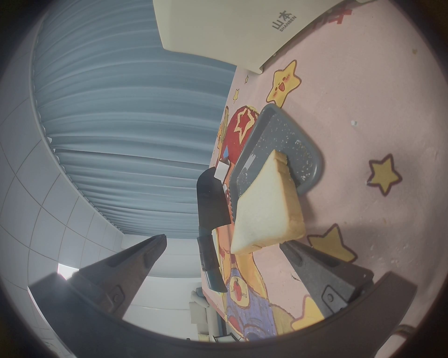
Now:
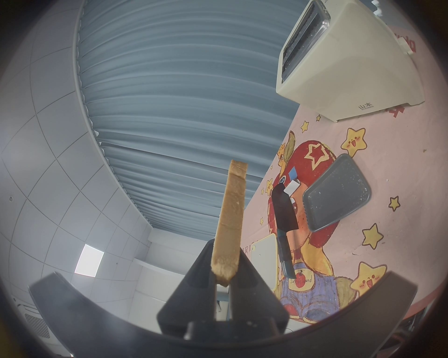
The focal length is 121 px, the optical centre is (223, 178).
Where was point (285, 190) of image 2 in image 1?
[215, 175]
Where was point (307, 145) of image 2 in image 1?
[236, 116]
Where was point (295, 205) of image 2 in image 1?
[227, 193]
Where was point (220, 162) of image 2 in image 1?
[173, 154]
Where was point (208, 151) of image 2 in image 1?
[160, 144]
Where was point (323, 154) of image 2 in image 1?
[249, 119]
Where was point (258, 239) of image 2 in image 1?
hidden
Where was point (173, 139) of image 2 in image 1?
[121, 135]
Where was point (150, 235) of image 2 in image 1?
[123, 243]
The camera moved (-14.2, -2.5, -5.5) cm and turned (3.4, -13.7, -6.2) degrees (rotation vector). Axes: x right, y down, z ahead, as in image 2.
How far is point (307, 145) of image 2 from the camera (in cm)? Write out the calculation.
Same point in image 1: (236, 116)
Lens distortion: too large to triangulate
Depth ≈ 31.3 cm
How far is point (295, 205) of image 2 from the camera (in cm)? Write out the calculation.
Same point in image 1: (227, 193)
Lens distortion: too large to triangulate
Depth ≈ 32.1 cm
